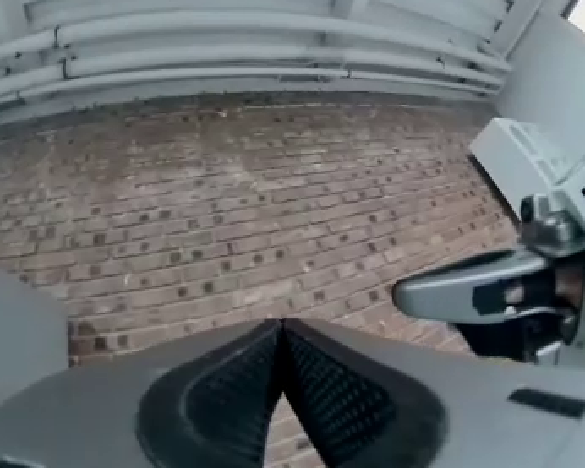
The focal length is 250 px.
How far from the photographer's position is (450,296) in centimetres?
16.6

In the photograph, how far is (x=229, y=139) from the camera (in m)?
1.096

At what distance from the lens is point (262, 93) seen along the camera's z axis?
1.314 metres

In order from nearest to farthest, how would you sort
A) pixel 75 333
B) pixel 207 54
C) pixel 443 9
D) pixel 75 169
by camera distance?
1. pixel 75 333
2. pixel 75 169
3. pixel 207 54
4. pixel 443 9

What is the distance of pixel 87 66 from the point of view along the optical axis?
0.796 m

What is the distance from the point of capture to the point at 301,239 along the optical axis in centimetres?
95.0

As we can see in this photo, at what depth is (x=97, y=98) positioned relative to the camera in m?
1.030

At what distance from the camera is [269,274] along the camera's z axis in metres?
0.866

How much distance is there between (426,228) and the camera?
1105mm

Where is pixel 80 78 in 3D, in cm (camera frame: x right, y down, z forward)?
(-100.3, -69.5, 82.6)

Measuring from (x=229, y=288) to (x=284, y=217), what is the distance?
33.9 cm

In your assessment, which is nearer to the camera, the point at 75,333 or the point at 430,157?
the point at 75,333

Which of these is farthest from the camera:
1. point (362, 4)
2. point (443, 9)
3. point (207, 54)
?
point (443, 9)

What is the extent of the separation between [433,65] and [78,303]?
236.0 centimetres

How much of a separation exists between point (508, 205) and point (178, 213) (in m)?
1.833

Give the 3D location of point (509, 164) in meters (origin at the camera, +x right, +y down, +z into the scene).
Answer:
(1.269, -0.351, 1.198)

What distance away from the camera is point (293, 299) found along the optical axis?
0.846m

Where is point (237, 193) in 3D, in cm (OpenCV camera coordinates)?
(-21.7, -15.8, 97.8)

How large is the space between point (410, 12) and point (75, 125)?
2.331m

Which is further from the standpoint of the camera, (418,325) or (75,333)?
(418,325)

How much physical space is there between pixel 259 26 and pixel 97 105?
3.149 feet

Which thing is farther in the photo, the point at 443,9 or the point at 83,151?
the point at 443,9

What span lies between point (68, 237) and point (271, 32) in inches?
53.36
